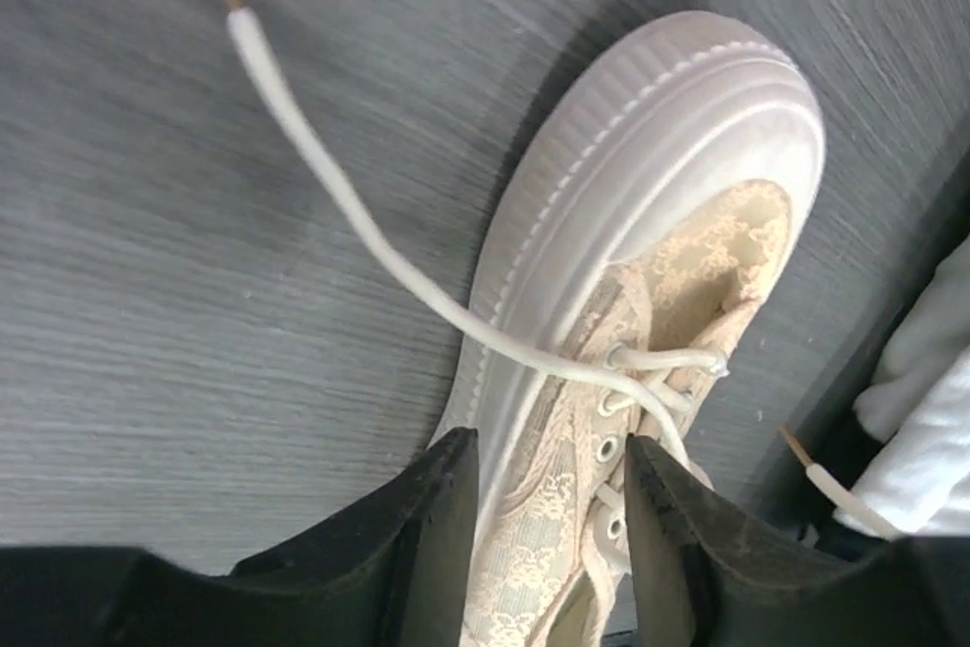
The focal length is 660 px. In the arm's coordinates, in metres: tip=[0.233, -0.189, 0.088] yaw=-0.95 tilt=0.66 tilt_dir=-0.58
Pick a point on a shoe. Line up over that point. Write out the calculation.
Shoe: pixel (654, 207)
Spot straight below the gripper: (409, 308)
Gap right in the image ≈ 0.047 m
Gap up in the image ≈ 0.039 m
Image right, in the arm's axes = (cos(yaw), sin(yaw)) = (cos(-0.95), sin(-0.95)) = (0.582, -0.813)
Image up, in the arm's axes = (-sin(yaw), cos(yaw)) = (0.813, 0.582)
Move = gap right × image right + gap up × image up = 0.047 × (0.582, -0.813) + 0.039 × (0.813, 0.582) = (0.059, -0.016) m
New position = tip + move = (0.233, -0.189) + (0.059, -0.016) = (0.292, -0.205) m
Length of the move = √(0.059² + (-0.016)²) = 0.061 m
Lined up to begin with (within 0.02 m)? 0.061 ≥ 0.02, so no
